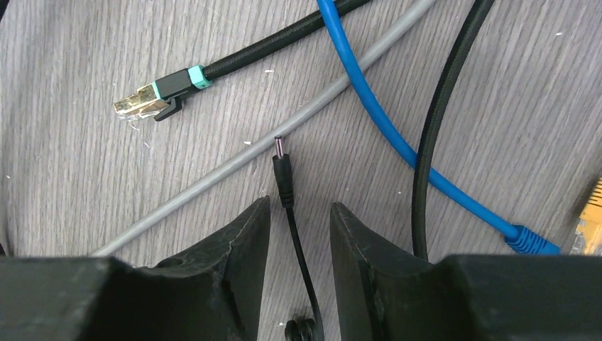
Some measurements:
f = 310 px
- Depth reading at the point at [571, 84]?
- approximately 13.8 cm
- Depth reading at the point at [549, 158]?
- approximately 14.7 cm
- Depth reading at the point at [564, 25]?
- approximately 13.2 cm
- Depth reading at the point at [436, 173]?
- approximately 14.4 cm
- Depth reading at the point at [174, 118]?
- approximately 14.6 cm
